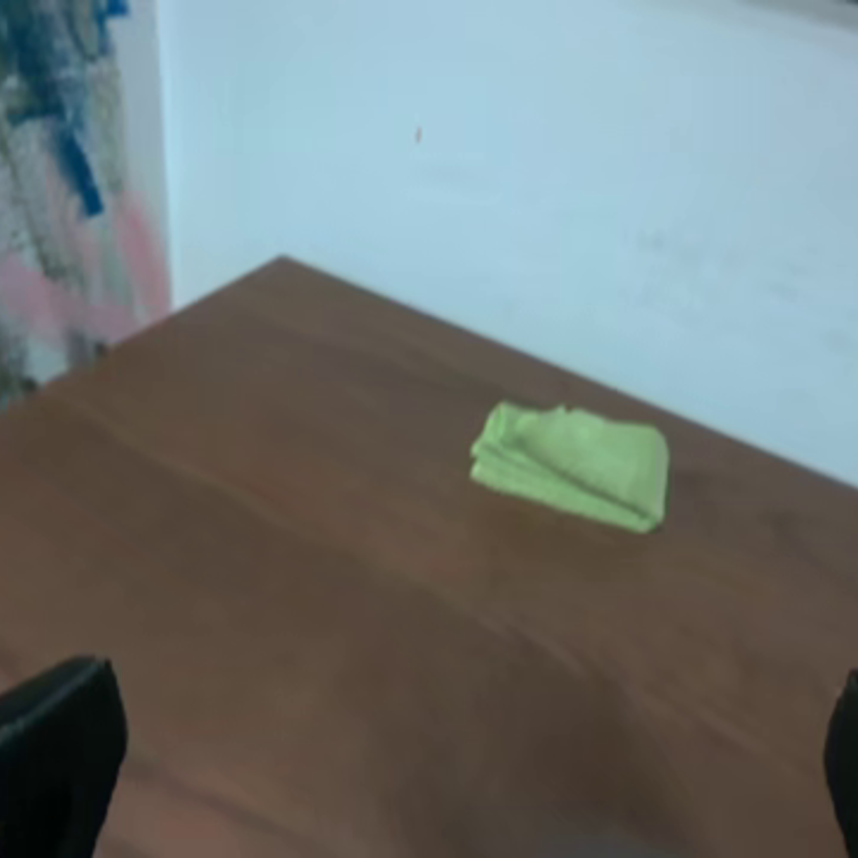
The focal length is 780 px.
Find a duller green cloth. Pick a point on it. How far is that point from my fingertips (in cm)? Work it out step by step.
Where the fingertips would meet: at (462, 704), depth ~ 9.5 cm
Duller green cloth: at (585, 463), depth ~ 65.2 cm
Ahead = object depth - fingertip depth = 65.2 - 9.5 = 55.7 cm
Right of the fingertips ~ 9.7 cm
Down from the fingertips ~ -0.6 cm
Straight-line distance = sqrt(ahead**2 + right**2 + down**2) = sqrt(55.7**2 + 9.7**2 + (-0.6)**2) = 56.5 cm
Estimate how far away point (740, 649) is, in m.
0.566
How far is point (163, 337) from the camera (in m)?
0.753
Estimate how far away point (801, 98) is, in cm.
64.4
